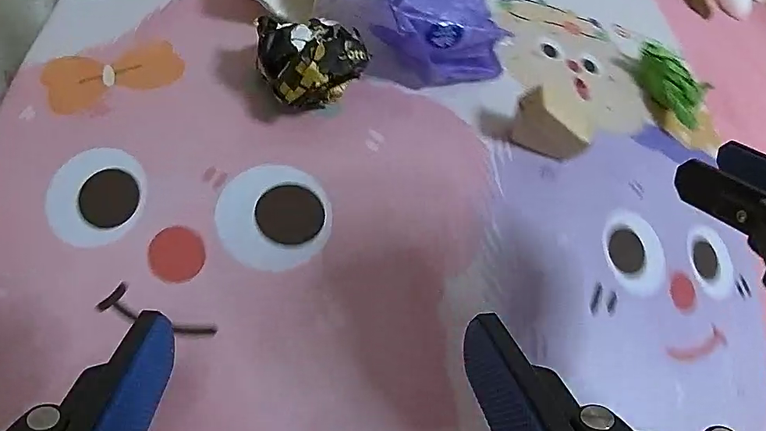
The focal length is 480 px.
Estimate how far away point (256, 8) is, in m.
0.36
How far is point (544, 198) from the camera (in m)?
0.31
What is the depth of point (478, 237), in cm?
28.8
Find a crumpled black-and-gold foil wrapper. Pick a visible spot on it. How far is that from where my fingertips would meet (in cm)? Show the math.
Where the fingertips would meet: pixel (314, 323), depth ≈ 13.1 cm
Crumpled black-and-gold foil wrapper: pixel (311, 62), depth ≈ 28.6 cm
Ahead = object depth - fingertip depth = 28.6 - 13.1 = 15.5 cm
Right of the fingertips ≈ -0.2 cm
Down from the fingertips ≈ -11.7 cm
Straight-line distance = √(ahead² + right² + down²) = √(15.5² + (-0.2)² + (-11.7)²) = 19.4 cm
